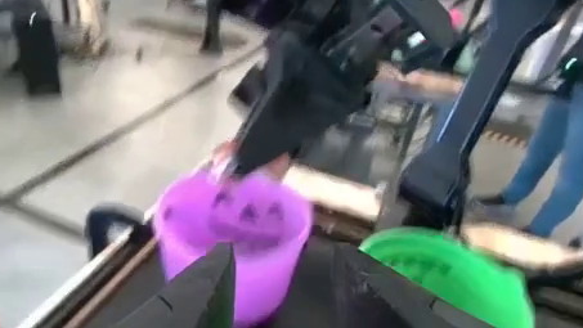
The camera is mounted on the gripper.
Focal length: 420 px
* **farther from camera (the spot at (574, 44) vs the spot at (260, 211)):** the spot at (574, 44)
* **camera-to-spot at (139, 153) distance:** 2.5 meters
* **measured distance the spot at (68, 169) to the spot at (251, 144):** 2.4 meters
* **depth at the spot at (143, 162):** 2.4 meters
